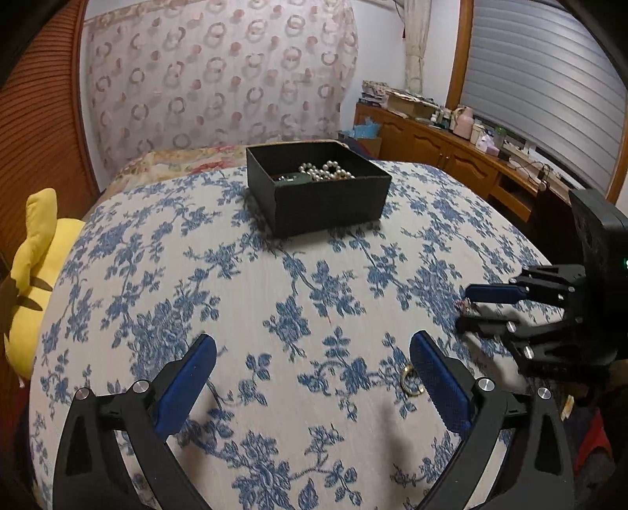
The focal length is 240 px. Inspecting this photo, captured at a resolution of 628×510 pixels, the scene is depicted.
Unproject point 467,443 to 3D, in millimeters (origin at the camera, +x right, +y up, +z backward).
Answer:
(39, -45, -39)

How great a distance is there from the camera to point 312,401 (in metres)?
0.126

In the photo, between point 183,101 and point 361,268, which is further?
point 183,101

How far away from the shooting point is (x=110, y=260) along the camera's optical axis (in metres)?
0.186

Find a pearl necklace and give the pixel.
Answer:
(326,172)

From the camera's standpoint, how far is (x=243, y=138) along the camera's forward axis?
5.920ft

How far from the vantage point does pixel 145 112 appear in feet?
4.141

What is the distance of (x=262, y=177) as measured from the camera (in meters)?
0.222

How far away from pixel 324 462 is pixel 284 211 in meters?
0.191

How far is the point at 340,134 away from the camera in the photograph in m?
1.907

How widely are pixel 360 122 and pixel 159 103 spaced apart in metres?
1.778

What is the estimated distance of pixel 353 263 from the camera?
0.705ft

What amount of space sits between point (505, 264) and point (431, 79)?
2164 mm

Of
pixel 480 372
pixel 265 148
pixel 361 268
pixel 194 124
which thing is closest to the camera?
pixel 480 372

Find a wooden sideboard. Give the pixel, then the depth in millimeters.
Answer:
(451, 157), 1216 millimeters

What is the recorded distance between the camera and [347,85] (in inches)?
67.45

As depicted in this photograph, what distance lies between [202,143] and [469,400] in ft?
7.169

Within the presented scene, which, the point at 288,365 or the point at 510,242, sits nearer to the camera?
the point at 288,365

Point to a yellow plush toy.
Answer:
(35, 283)

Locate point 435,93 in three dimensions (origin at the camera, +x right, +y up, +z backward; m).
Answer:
(1.045, 1.492, -1.478)
